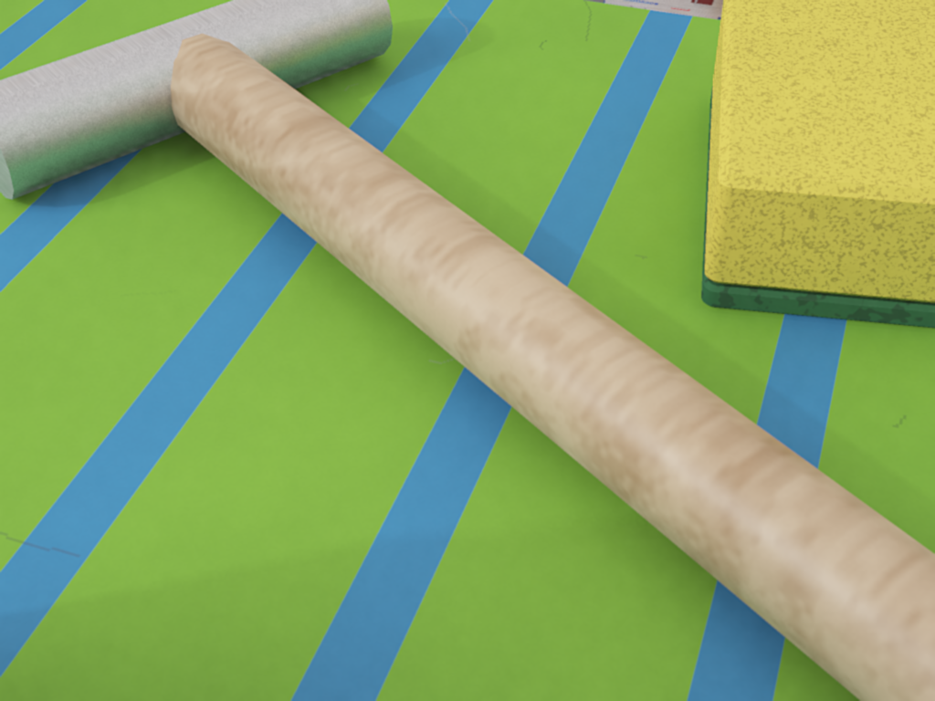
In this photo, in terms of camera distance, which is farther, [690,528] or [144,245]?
[144,245]

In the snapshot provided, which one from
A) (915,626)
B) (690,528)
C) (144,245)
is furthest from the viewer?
(144,245)

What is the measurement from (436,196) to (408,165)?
0.05 m

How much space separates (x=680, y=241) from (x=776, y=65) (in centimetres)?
4.4

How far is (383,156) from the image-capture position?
0.889ft

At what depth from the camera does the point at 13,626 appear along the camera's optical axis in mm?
209

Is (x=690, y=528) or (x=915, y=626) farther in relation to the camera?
(x=690, y=528)

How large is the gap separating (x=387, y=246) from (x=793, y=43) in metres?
0.11

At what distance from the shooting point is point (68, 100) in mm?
292

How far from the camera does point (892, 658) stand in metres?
0.18

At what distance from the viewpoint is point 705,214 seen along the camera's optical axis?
290mm

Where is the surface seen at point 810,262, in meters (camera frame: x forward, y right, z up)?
(0.254, 0.070, 0.018)

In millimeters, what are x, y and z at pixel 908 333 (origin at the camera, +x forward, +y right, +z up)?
(260, 93, 4)

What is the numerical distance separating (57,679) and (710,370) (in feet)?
0.45

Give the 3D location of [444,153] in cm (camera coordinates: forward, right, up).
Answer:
(31.4, -0.6, 5.0)

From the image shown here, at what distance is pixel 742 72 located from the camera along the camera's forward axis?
275mm

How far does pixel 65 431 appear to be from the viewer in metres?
0.24

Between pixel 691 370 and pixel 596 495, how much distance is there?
40mm

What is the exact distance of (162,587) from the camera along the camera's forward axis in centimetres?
21.4

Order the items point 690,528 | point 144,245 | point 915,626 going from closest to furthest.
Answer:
point 915,626
point 690,528
point 144,245

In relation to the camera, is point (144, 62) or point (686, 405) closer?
point (686, 405)

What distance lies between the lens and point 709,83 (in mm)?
338

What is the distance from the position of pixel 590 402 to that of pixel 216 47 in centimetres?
14.8
